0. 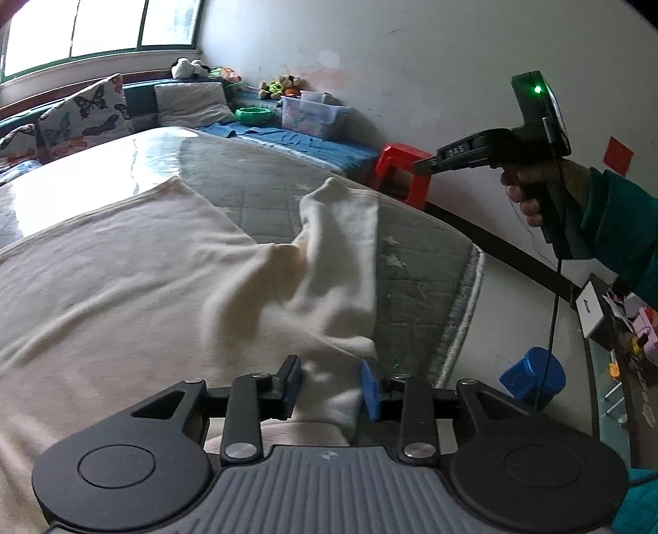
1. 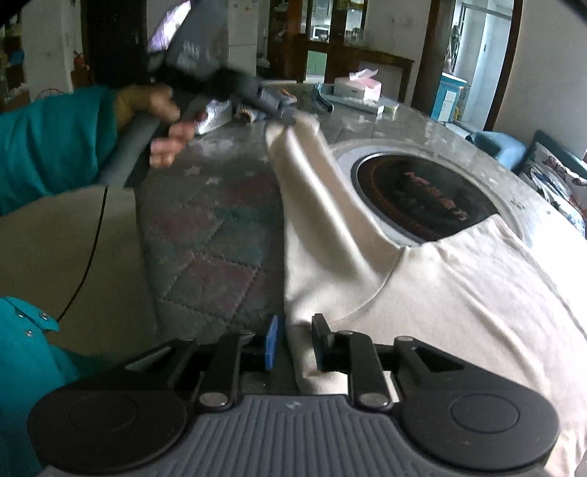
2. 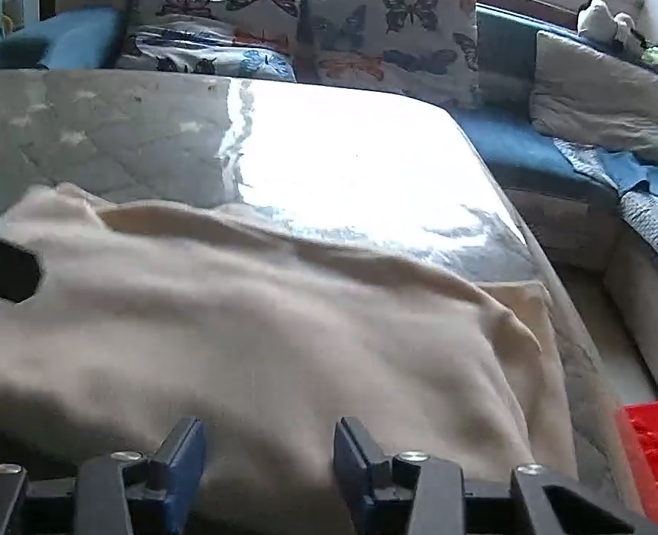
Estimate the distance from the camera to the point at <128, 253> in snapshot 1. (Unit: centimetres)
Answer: approx. 117.0 centimetres
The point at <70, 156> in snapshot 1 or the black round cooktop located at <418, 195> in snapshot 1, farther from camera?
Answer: the black round cooktop located at <418, 195> in snapshot 1
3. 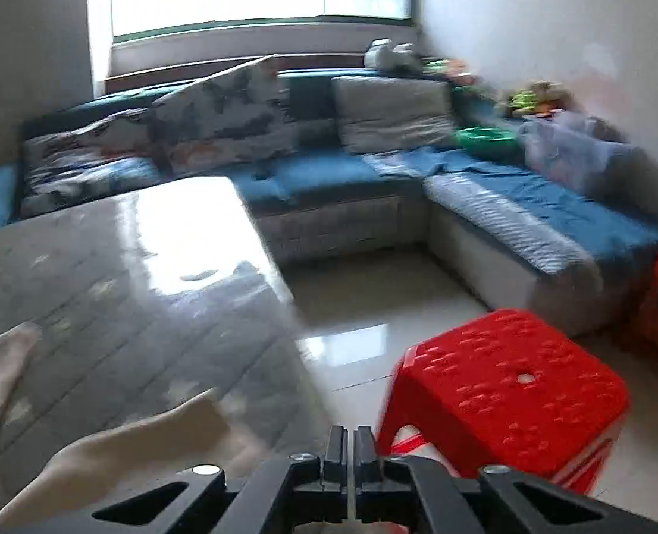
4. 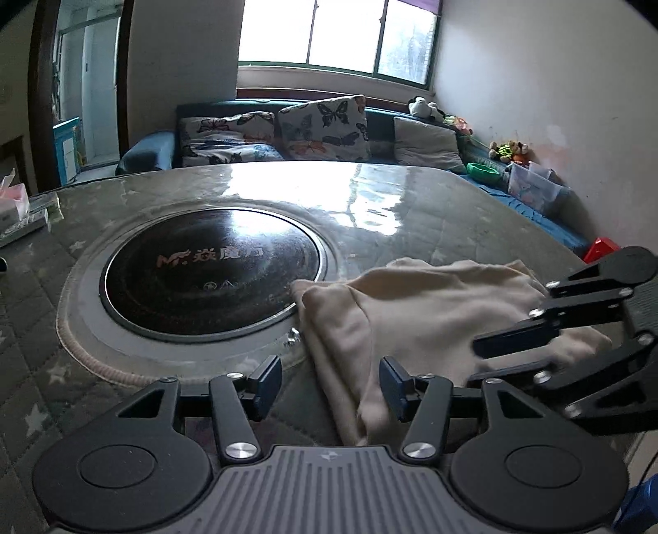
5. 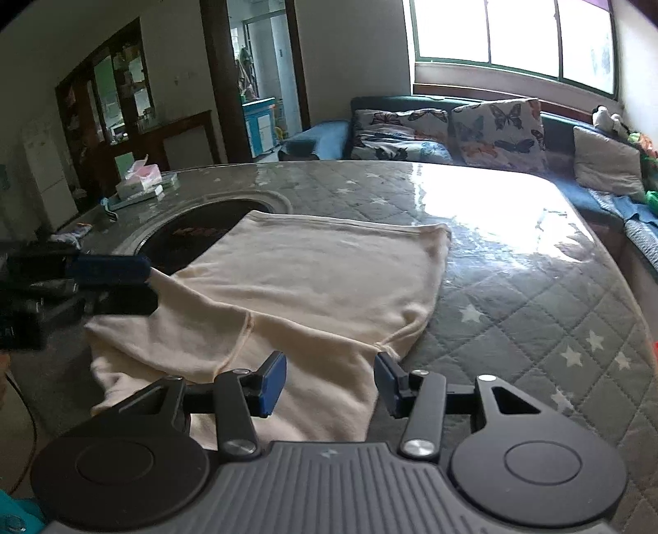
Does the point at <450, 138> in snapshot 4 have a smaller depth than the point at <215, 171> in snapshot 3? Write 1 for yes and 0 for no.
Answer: 0
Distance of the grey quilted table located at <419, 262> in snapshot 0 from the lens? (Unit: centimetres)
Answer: approx. 29.4 centimetres
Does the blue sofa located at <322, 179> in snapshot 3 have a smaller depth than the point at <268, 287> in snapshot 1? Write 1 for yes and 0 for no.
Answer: 0
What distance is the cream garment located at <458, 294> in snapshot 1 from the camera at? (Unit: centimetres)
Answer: approx. 20.6 centimetres
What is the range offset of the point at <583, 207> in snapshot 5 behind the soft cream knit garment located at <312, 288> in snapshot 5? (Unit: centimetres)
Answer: approx. 80.4 centimetres
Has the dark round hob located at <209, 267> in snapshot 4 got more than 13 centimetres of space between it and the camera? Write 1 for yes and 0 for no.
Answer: 1
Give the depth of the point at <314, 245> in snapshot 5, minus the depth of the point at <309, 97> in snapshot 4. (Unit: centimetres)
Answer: -176.8 centimetres
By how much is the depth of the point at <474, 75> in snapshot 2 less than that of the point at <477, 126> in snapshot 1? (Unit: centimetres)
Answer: 122.5 centimetres
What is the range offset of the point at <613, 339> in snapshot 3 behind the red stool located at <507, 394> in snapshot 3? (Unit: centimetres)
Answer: approx. 79.2 centimetres
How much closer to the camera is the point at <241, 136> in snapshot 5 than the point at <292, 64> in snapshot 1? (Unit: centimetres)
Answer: 66.2 centimetres
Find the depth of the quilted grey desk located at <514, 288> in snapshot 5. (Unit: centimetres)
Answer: approx. 26.5 centimetres
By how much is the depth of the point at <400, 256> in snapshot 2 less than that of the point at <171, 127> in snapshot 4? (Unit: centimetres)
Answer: 137.6 centimetres
